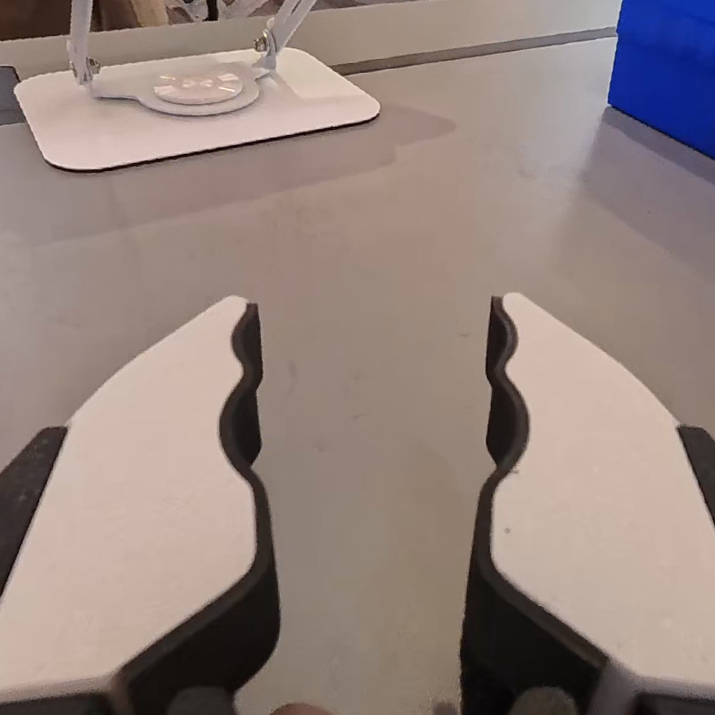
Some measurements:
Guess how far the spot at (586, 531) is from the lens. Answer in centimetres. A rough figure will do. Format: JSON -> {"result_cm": 8}
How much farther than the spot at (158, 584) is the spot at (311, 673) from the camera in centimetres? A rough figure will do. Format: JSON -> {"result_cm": 11}
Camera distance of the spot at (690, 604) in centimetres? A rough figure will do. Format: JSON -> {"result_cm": 7}
